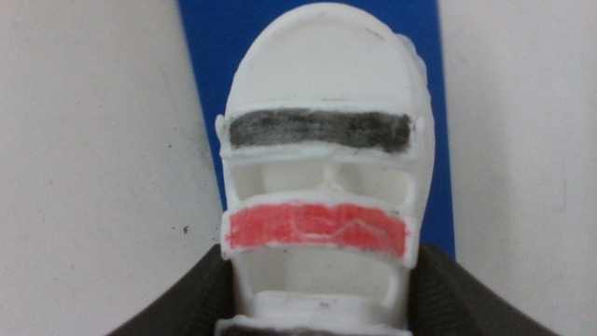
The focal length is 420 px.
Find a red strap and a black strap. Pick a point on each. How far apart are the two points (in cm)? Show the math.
Red strap: pixel (317, 227), depth ≈ 8.9 cm
Black strap: pixel (320, 130), depth ≈ 9.4 cm
Gap in the image plane ≈ 2.1 cm
Depth gap = 9.4 − 8.9 = 0.5 cm
Distance = √(gap in the image plane² + depth gap²) = √(2.1² + 0.5²) = 2.2 cm
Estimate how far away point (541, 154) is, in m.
0.189
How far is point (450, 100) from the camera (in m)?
0.178
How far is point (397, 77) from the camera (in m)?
0.100
